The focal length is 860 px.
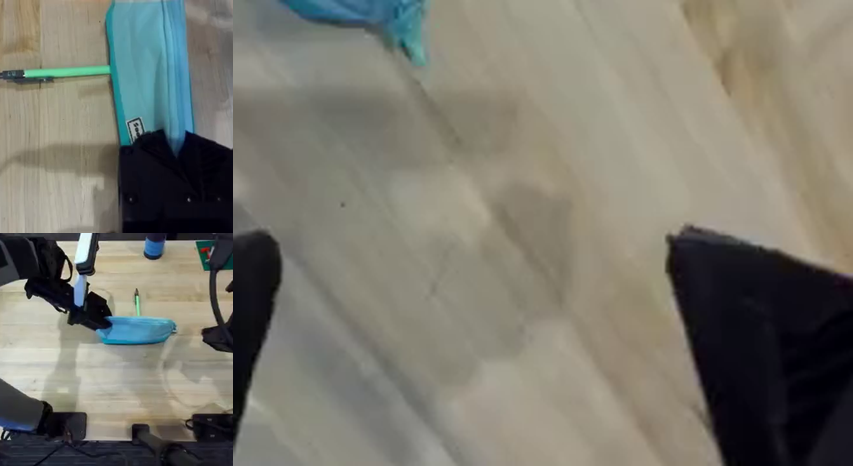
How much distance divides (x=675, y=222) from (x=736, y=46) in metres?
0.096

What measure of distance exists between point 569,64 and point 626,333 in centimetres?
14.5

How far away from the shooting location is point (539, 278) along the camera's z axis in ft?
1.433

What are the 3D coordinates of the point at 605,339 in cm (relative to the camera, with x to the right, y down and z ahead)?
(3.2, 5.6, 45.9)

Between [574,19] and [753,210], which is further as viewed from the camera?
[753,210]

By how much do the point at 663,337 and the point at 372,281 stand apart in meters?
0.163

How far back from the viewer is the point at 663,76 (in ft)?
1.438

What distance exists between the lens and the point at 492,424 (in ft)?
1.459

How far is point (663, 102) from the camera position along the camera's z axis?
44.1 cm

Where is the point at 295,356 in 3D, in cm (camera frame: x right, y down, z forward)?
(-11.7, 5.8, 39.9)

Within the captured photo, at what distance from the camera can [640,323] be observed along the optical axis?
46.4 cm

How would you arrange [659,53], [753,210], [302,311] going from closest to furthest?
[302,311], [659,53], [753,210]

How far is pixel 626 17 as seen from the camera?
0.424 metres

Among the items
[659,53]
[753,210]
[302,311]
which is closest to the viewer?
[302,311]

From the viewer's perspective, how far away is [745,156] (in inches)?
18.33

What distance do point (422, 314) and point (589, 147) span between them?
117 millimetres

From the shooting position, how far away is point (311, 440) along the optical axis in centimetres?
41.1

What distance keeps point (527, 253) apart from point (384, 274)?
7.3 cm

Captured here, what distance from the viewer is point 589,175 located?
1.427ft

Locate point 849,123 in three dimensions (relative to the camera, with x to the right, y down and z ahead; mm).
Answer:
(167, -60, 485)

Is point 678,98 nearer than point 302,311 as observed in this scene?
No

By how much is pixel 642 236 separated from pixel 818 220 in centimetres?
10.8

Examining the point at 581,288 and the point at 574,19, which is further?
the point at 581,288
